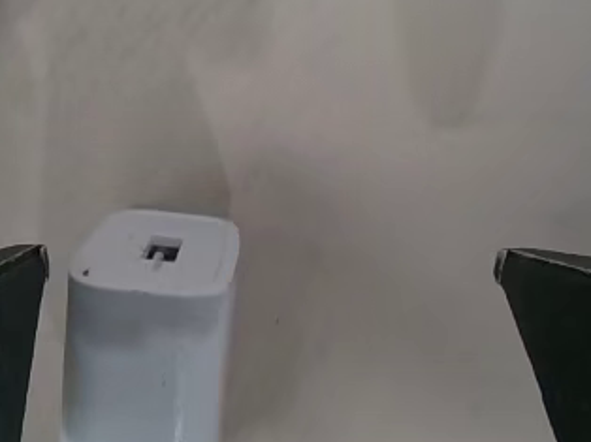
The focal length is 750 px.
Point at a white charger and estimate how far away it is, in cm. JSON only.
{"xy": [153, 271], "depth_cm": 10.2}
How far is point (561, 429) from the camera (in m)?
0.089
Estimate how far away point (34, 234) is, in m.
0.134
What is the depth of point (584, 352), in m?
0.084
